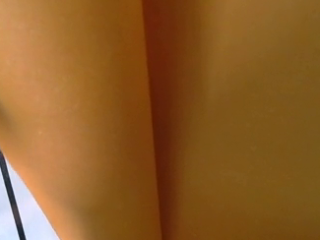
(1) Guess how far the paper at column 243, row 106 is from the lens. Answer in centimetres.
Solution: 6 centimeters
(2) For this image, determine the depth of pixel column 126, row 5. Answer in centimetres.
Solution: 5 centimeters
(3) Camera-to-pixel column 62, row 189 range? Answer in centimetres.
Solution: 7 centimeters
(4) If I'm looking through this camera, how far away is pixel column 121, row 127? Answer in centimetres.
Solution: 6 centimeters
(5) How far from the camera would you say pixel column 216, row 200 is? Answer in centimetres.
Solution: 6 centimeters
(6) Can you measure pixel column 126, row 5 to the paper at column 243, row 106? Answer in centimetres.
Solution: 2 centimeters
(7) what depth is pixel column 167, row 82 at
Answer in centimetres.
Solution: 6 centimeters
